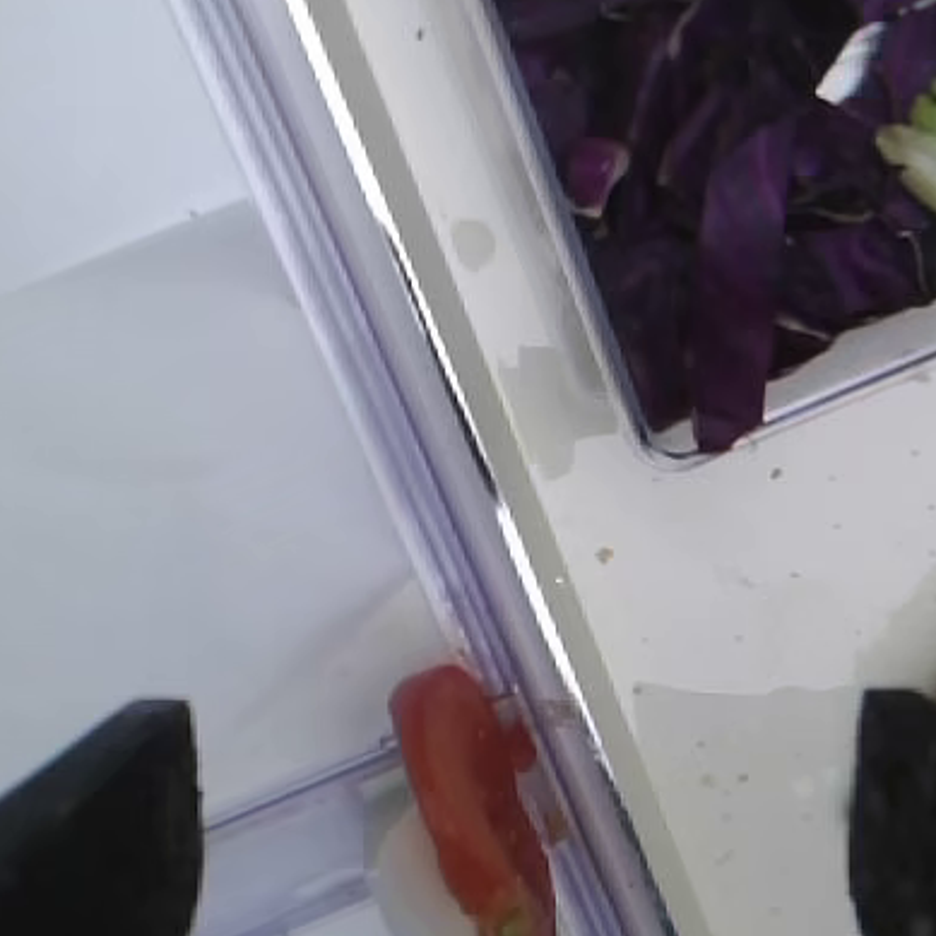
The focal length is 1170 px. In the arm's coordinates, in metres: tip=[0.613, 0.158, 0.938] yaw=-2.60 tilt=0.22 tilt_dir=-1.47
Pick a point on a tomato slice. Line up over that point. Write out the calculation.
Tomato slice: at (460, 754)
Going straight down, the gripper lands at: (454, 507)
Error right in the image ≈ -0.002 m
Error up in the image ≈ -0.038 m
Image right, in the arm's axes = (cos(yaw), sin(yaw)) = (cos(-2.60), sin(-2.60)) = (-0.857, -0.516)
Image up, in the arm's axes = (-sin(yaw), cos(yaw)) = (0.516, -0.857)
Move = error right × image right + error up × image up = -0.002 × (-0.857, -0.516) + (-0.038) × (0.516, -0.857) = (-0.018, 0.034) m
Goal = tip + move = (0.613, 0.158) + (-0.018, 0.034) = (0.595, 0.192) m
Length of the move = √((-0.018)² + 0.034²) = 0.038 m
Lined up already (within 0.02 m)? 0.038 ≥ 0.02, so no
